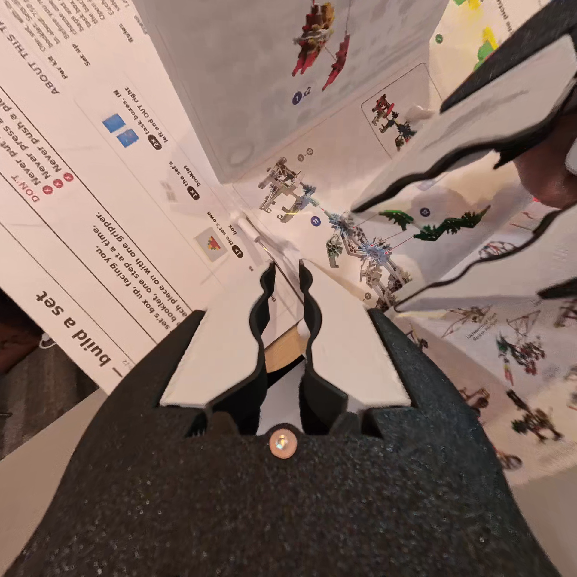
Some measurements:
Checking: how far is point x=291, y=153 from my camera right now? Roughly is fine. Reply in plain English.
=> 0.16 metres or so.
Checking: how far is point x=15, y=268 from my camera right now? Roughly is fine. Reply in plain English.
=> 0.13 metres or so.
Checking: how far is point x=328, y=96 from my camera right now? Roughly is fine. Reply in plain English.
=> 0.16 metres or so.
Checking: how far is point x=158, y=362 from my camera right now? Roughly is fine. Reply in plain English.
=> 0.07 metres or so.
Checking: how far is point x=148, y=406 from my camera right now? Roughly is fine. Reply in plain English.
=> 0.06 metres or so.
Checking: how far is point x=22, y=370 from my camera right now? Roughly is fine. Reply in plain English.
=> 1.52 metres or so.
